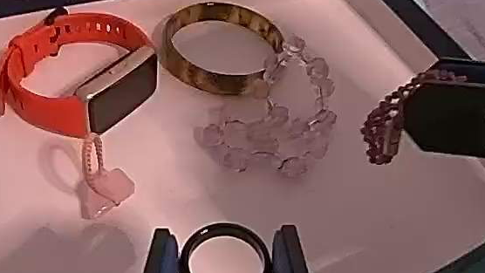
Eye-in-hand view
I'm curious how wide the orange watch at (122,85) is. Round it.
3 inches
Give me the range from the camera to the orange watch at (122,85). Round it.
8 inches
